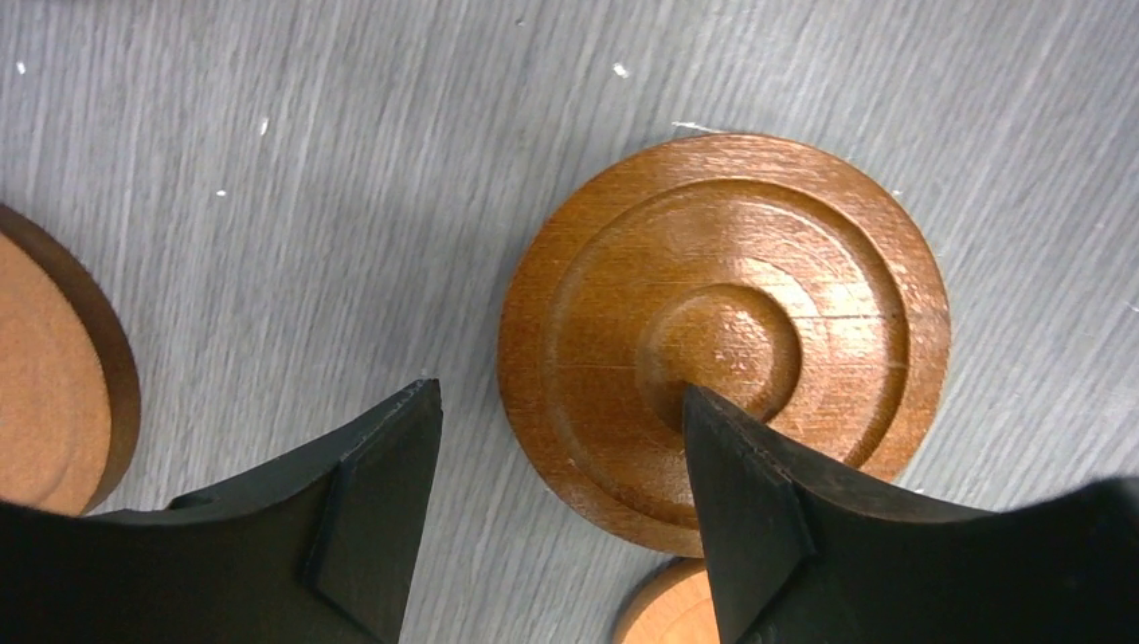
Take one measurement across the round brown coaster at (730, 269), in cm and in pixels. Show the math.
True size ≈ 10.4 cm
Edges: (509, 419), (928, 248)
Size in pixels = √((928 − 509)² + (419 − 248)²) = 453 px
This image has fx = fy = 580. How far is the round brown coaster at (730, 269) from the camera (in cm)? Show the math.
Distance = focal length × true size ÷ size in pixels = 580 × 10.4 ÷ 453 = 13.3 cm
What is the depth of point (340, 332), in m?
0.159
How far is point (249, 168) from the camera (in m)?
0.150
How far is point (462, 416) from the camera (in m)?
0.162
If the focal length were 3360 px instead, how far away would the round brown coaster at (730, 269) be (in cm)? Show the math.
Distance = focal length × true size ÷ size in pixels = 3360 × 10.4 ÷ 453 = 77.1 cm
